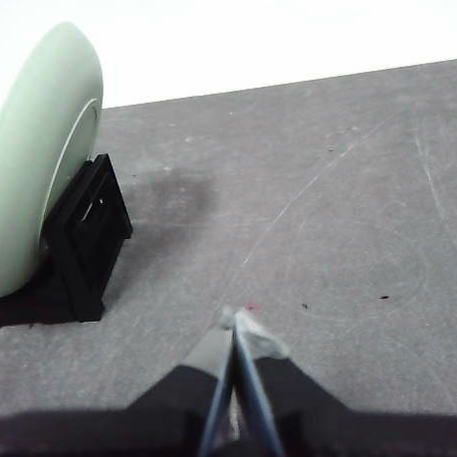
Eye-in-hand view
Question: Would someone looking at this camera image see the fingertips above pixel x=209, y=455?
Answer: Yes.

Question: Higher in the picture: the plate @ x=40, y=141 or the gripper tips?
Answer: In the picture, the plate @ x=40, y=141 appears higher than the gripper tips.

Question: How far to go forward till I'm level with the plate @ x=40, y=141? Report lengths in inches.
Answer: Around 4.4 inches to go.

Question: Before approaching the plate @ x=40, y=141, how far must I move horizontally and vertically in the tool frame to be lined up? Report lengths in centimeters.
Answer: Shift 9.7 centimeters to the left and 3.6 centimeters up.

